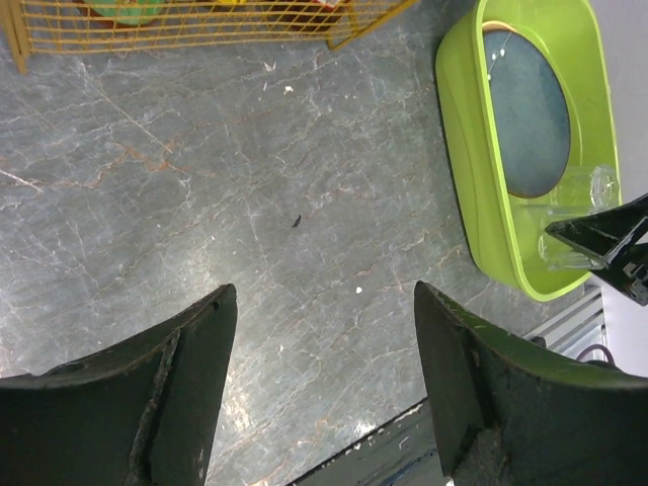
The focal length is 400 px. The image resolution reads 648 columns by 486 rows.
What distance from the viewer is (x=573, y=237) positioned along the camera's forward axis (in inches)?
15.98

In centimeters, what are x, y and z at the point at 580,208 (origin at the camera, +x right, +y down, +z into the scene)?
(31.8, -4.5, 49.9)

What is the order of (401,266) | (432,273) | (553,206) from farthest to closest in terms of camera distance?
(553,206), (432,273), (401,266)

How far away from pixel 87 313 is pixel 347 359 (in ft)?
0.763

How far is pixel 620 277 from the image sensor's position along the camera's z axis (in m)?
0.392

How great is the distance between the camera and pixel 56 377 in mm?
67

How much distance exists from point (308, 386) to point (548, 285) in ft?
1.038

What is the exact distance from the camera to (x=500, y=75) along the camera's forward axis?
0.501 meters

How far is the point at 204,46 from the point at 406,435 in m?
0.434

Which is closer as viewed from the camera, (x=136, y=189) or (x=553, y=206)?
(x=136, y=189)

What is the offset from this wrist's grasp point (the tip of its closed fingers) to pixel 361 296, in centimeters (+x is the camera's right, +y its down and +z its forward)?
(3.5, 3.4, 25.6)

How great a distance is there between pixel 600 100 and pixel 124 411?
67.0 centimetres

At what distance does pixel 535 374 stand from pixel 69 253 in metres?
0.292

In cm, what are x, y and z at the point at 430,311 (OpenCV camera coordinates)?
(3.2, 2.1, 12.5)

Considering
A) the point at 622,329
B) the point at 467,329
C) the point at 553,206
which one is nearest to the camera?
the point at 467,329

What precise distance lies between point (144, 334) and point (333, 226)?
296 mm

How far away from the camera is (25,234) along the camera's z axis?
254 millimetres

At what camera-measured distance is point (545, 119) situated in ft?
1.748

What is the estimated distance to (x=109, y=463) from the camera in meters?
0.065

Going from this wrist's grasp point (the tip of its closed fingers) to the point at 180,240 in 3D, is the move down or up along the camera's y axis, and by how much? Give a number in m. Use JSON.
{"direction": "up", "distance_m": 0.022}

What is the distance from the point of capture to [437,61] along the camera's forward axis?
450mm

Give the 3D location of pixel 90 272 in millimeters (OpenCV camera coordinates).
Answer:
(-167, 20, 274)

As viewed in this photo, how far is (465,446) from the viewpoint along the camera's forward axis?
94 millimetres

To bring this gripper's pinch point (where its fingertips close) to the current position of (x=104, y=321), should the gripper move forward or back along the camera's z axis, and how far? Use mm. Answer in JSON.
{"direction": "forward", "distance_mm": 130}

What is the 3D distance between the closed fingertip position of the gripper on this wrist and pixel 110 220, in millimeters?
206

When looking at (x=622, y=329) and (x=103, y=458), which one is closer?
(x=103, y=458)

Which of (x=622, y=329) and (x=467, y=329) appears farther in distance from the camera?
(x=622, y=329)
